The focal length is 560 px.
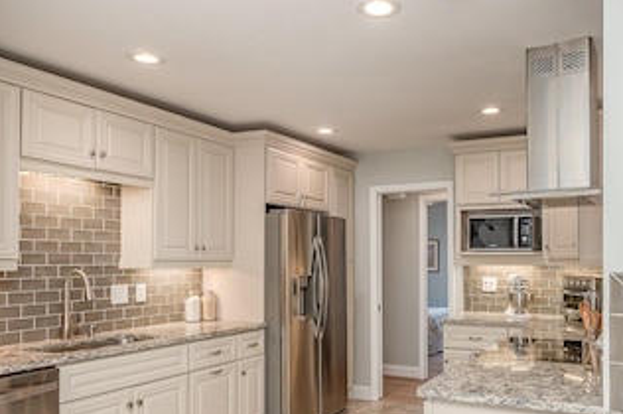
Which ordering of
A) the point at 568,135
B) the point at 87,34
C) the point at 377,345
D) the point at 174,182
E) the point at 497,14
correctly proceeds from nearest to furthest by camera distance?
the point at 568,135
the point at 497,14
the point at 87,34
the point at 174,182
the point at 377,345

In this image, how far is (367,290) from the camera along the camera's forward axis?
214 inches

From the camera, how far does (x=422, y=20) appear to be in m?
2.56

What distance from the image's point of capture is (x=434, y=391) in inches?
72.3

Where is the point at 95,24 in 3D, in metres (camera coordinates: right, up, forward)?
(-0.93, 0.78, 2.78)

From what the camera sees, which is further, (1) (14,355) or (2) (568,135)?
(1) (14,355)

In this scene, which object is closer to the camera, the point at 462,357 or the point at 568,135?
the point at 568,135

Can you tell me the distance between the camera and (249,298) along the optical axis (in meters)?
4.33

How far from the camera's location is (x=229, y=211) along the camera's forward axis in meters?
4.44

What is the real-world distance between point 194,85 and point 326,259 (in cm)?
175

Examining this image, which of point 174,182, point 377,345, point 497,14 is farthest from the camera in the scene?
point 377,345

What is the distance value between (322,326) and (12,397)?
235cm

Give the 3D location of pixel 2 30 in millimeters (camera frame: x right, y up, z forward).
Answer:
(-1370, 776, 2916)

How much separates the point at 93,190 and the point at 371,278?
2649 millimetres

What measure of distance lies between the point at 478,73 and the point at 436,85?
299mm

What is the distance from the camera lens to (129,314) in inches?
154

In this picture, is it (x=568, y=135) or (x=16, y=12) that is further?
(x=16, y=12)

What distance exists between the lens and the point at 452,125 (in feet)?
14.6

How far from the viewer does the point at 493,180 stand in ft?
15.0

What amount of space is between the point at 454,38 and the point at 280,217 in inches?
79.4

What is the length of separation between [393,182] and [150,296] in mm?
2474

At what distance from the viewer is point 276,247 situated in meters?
4.29

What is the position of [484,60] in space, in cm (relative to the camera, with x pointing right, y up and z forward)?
(93, 77, 300)
